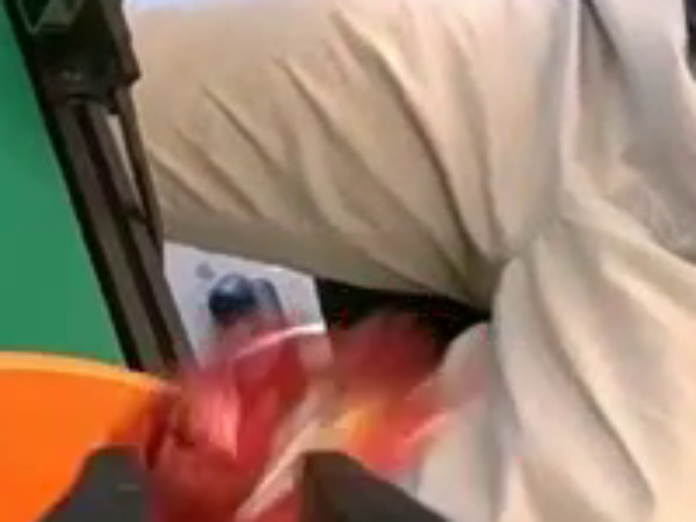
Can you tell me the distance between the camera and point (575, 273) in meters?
0.676

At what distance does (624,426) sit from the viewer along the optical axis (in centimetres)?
61.5

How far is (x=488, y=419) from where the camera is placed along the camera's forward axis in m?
0.652

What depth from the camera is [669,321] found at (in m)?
0.637

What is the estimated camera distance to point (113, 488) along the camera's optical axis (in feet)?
0.299

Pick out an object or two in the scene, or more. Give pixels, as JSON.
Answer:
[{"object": "red candy packet", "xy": [252, 429]}]

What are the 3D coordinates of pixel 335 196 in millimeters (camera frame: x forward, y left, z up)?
(740, 12, 41)

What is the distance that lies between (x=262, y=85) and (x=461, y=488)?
275 millimetres

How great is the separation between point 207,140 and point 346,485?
0.643 meters

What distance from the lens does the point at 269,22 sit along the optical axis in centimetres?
73.7

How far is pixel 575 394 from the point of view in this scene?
63.7cm

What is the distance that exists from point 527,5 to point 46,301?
483mm

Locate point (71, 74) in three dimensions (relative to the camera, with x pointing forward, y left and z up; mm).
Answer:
(408, 102, 69)

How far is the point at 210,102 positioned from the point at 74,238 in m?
0.357

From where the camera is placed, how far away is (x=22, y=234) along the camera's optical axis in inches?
14.48
